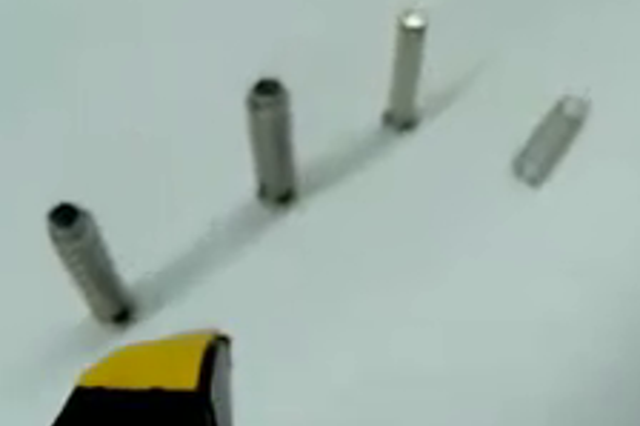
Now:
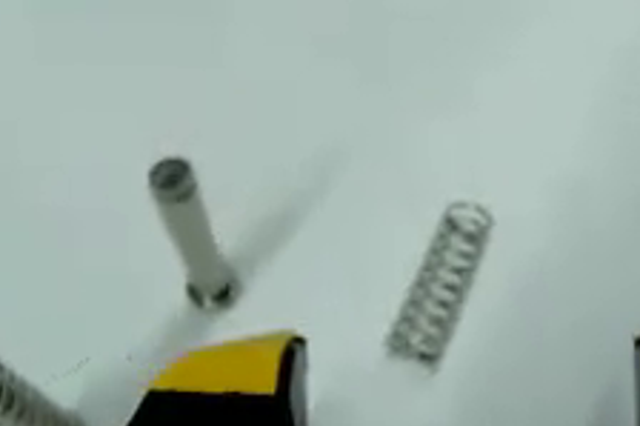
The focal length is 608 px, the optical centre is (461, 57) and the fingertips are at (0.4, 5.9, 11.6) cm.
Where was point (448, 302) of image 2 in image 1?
[552, 154]
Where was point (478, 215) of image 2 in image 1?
[578, 108]
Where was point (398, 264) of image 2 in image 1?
[521, 129]
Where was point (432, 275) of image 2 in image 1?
[544, 135]
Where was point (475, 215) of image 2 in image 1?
[576, 107]
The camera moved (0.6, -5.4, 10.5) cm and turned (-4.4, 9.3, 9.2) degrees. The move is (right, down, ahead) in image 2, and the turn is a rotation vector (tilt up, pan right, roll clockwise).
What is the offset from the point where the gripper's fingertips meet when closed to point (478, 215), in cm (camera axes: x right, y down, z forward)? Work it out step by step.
In image 1: (578, 108)
Lens distortion: small
With the camera's turn undone = (578, 108) rotated by (4.4, -9.3, -9.2) degrees = (481, 50)
Shift in y = 50 - 215 = -165 px
Pixels from centre = 50 - 57 = -7 px
Depth = (focal length * move down - pixels from centre * move ahead) / shift = (608 * (-5.4) - (-7) * 10.5) / (-165) = (-3283.2 - (-73.5)) / (-165) = -3209.7 / (-165) = 19.5 cm
Right of the camera = (x - centre x) * depth / focal length = (478 - 461) * 19.5 / 608 = 0.5 cm
Down from the camera = (y - centre y) * depth / focal length = (215 - 57) * 19.5 / 608 = 5.1 cm
Offset = (right, down, depth) - fingertips = (0.5, 5.1, 19.5) - (0.4, 5.9, 11.6) = (0.1, -0.8, 7.9) cm
Between the fingers? no
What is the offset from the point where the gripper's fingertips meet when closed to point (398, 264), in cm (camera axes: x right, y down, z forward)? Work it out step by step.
In image 1: (521, 129)
Lens distortion: small
With the camera's turn undone = (521, 129) rotated by (4.4, -9.3, -9.2) degrees = (429, 79)
Shift in y = 79 - 264 = -185 px
Pixels from centre = 79 - 57 = 22 px
Depth = (focal length * move down - pixels from centre * move ahead) / shift = (608 * (-5.4) - 22 * 10.5) / (-185) = (-3283.2 - 231) / (-185) = -3514.2 / (-185) = 19.0 cm
Right of the camera: about -2.1 cm
Down from the camera: about 6.8 cm
Offset = (right, down, depth) - fingertips = (-2.1, 6.8, 19.0) - (0.4, 5.9, 11.6) = (-2.5, 0.9, 7.4) cm
Between the fingers? no
